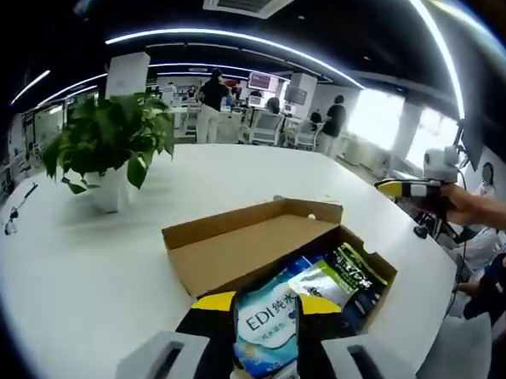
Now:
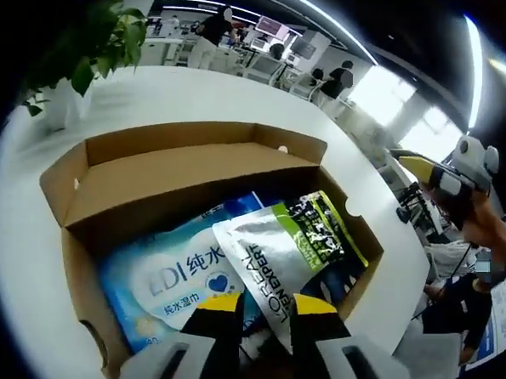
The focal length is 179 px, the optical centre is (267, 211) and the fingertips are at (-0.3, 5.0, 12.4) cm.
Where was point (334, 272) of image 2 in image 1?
[363, 293]
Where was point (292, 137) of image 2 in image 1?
[315, 206]
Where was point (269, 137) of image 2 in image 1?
[298, 208]
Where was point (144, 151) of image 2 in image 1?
[211, 236]
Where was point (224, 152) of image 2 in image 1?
[272, 229]
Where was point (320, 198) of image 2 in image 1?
[345, 248]
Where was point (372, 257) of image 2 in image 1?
[389, 277]
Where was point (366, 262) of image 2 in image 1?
[385, 281]
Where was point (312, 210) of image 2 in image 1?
[341, 258]
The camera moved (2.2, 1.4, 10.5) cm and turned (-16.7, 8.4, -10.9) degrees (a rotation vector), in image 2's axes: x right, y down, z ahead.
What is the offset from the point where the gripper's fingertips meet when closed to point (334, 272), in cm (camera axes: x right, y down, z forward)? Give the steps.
Same point in image 1: (363, 293)
Lens distortion: too large to triangulate
Depth by eye ≈ 16.2 cm
Right of the camera ≈ 6.7 cm
Down from the camera ≈ 6.1 cm
From the fingertips = (right, down, depth) − fingertips = (6.7, 6.1, 16.2) − (-0.3, 5.0, 12.4) = (7.0, 1.1, 3.8) cm
Would closing now pinch that exact spot? no
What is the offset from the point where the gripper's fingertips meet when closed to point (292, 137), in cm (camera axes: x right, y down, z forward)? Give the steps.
Same point in image 1: (315, 206)
Lens distortion: too large to triangulate
Depth by eye ≈ 27.3 cm
Right of the camera ≈ 4.0 cm
Down from the camera ≈ -12.1 cm
From the fingertips = (right, down, depth) − fingertips = (4.0, -12.1, 27.3) − (-0.3, 5.0, 12.4) = (4.3, -17.1, 14.9) cm
Would closing now pinch that exact spot? no
